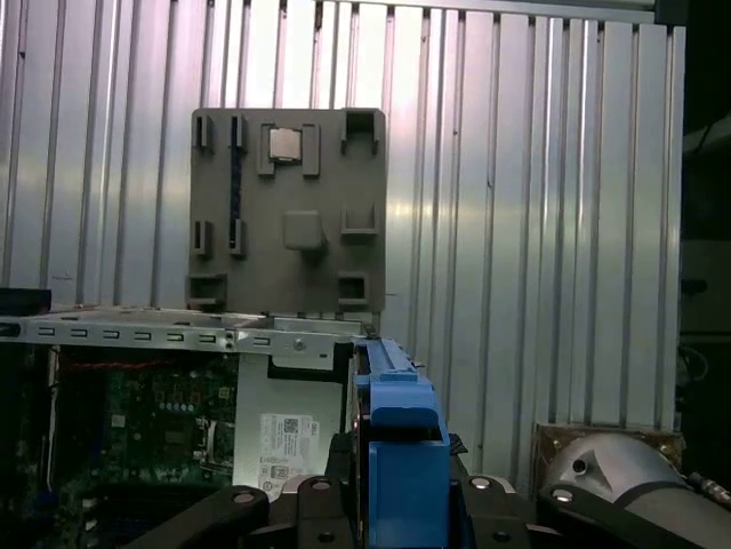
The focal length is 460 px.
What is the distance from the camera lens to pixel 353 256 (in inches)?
19.12

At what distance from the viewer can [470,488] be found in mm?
112

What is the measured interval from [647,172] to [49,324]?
23.31 inches

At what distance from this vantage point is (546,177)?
19.90 inches

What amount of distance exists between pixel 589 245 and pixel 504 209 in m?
0.10

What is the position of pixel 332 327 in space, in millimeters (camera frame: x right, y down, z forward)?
(-31, 50, 473)

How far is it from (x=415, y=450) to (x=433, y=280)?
38.8cm

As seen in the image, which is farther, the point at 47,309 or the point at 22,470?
the point at 22,470

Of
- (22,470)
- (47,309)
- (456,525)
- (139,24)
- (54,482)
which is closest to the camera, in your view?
(456,525)

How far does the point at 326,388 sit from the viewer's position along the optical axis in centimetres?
32.9

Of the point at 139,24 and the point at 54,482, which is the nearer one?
the point at 54,482

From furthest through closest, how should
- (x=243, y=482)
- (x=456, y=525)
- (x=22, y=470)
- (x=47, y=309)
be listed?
(x=22, y=470), (x=47, y=309), (x=243, y=482), (x=456, y=525)

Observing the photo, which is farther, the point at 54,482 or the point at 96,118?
the point at 96,118

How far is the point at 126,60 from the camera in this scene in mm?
492

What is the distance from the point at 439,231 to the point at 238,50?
0.978 ft

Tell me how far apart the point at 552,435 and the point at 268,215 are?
384 mm

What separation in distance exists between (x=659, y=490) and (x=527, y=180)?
32.5 cm

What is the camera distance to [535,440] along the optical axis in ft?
1.62

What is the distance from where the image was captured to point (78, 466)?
1.397 feet

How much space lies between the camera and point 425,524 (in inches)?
4.46

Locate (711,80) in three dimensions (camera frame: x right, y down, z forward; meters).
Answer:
(1.074, -0.614, 1.384)

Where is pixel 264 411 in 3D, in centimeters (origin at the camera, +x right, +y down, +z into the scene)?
(-7.1, 9.5, 32.8)

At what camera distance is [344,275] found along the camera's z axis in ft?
1.47
